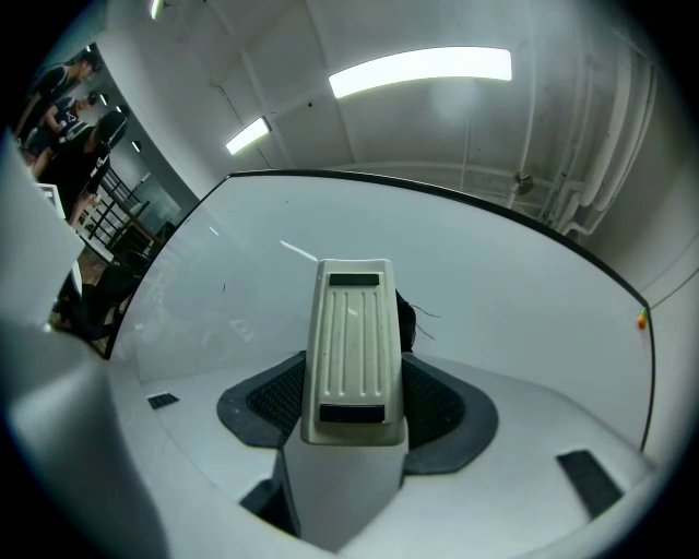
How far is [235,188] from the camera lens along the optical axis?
0.362 metres

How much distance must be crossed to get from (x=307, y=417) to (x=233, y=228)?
32.1 centimetres

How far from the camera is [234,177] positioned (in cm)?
41.6

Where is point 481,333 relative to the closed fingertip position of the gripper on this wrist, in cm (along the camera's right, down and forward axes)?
(12.4, 0.1, 1.7)

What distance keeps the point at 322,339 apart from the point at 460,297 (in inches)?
5.26

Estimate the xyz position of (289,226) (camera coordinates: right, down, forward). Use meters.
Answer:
(-0.093, -0.071, 0.231)

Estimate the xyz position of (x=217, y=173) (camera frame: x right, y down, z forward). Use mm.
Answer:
(-3141, -2367, 2842)

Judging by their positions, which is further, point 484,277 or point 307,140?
point 307,140

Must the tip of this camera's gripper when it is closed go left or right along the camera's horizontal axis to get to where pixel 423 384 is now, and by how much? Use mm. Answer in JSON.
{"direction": "right", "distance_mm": 40}

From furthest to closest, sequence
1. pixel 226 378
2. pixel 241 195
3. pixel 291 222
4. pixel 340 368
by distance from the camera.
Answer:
pixel 241 195 > pixel 291 222 > pixel 226 378 > pixel 340 368

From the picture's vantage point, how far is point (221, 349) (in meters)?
0.153

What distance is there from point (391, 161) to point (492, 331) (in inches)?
95.21

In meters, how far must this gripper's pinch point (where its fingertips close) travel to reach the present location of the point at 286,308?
0.089

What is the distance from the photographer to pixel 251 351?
0.149 metres

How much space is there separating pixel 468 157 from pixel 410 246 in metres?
2.135

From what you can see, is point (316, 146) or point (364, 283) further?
point (316, 146)

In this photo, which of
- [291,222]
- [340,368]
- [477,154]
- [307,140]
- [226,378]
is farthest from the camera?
[307,140]

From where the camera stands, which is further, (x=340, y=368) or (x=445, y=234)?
(x=445, y=234)

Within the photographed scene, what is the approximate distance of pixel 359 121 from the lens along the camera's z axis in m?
1.657

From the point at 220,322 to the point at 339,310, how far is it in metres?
0.180

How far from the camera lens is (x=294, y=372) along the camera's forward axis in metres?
0.076

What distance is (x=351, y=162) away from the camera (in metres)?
2.300

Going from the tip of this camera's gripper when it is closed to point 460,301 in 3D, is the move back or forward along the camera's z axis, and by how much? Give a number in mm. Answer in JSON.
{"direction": "forward", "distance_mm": 34}

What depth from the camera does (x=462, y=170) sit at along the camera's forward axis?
1.438m

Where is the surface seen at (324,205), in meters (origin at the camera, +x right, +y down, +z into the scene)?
(-0.042, -0.105, 0.240)

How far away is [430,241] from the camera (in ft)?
0.586

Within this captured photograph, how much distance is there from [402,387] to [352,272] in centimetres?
7.4
